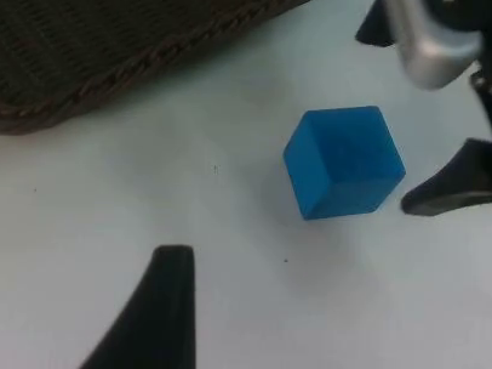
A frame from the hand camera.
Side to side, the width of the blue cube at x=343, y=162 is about seven centimetres.
